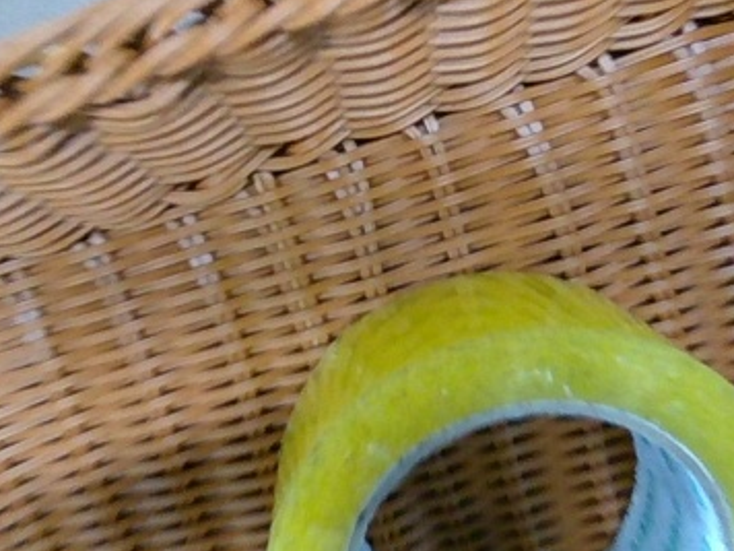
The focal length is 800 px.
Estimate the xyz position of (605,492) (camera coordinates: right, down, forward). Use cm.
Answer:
(6.3, 5.8, 21.7)

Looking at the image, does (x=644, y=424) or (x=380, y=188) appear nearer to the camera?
(x=644, y=424)

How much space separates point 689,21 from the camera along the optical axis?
191mm

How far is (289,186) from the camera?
0.193 metres

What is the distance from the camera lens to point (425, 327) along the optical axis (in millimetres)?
169

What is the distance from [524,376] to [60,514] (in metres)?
0.130

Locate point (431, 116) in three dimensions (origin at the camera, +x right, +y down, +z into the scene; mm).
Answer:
(15, -38, 193)

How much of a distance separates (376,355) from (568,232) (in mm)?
65

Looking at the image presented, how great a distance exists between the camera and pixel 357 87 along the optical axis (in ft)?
0.558

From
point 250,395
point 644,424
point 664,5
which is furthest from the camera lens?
point 250,395

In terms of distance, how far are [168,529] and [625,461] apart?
0.123m

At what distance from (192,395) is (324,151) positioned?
0.230 feet

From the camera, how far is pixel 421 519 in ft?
0.703

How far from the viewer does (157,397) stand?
0.659ft

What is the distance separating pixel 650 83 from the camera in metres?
0.196

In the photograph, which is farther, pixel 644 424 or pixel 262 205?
pixel 262 205

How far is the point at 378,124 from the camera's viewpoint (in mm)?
186

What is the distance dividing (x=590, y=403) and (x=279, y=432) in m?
0.085

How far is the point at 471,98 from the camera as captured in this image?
188mm

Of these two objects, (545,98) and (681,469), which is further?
(545,98)

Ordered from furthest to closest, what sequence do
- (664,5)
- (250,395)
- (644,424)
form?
1. (250,395)
2. (664,5)
3. (644,424)

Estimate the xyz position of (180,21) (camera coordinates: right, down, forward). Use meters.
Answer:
(-0.032, -0.043, 0.135)
